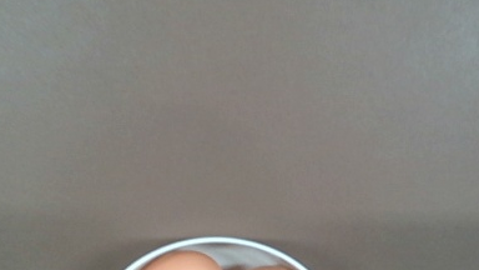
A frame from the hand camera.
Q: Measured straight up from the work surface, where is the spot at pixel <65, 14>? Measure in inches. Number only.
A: 0.0
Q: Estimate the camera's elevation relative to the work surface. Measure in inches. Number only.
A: 9.6
